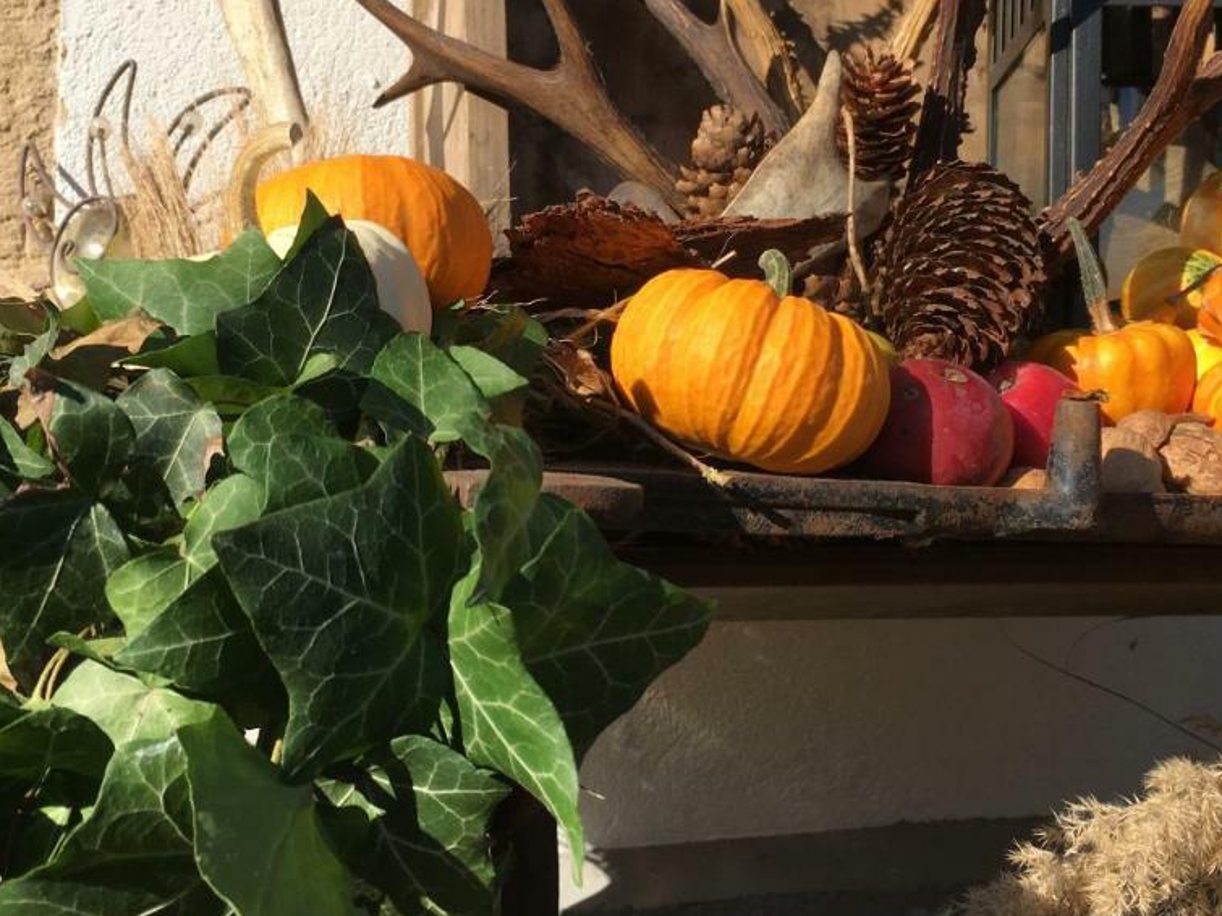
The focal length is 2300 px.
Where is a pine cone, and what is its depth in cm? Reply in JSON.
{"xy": [958, 266], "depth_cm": 111.9}
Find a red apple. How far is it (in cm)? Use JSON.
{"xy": [941, 426], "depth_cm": 100.5}
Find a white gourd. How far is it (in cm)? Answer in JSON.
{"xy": [382, 271], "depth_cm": 90.6}
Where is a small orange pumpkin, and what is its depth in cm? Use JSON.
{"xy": [751, 371], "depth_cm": 96.7}
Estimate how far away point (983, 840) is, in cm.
142.1
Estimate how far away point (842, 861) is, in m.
1.382
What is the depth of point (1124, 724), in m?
1.477
